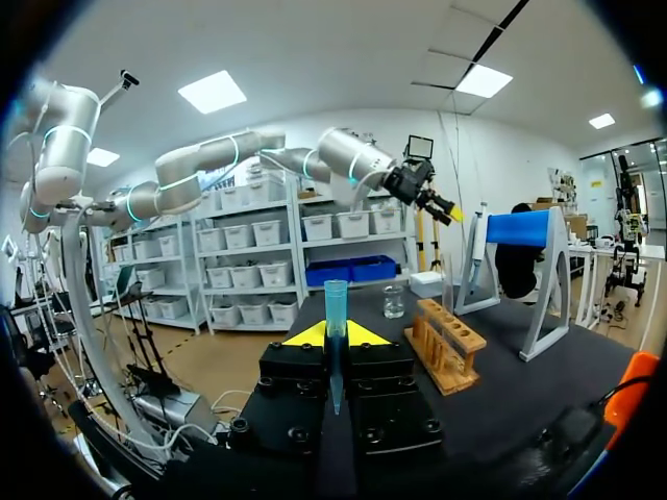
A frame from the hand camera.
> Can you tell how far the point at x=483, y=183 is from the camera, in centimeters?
~254.4 centimeters
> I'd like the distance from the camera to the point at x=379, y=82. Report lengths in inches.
~76.7 inches
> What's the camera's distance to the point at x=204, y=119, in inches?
~83.1 inches
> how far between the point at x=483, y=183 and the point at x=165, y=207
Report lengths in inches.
~132.4 inches
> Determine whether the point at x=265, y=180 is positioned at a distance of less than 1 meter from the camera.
no
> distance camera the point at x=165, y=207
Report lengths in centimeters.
~47.5 centimeters
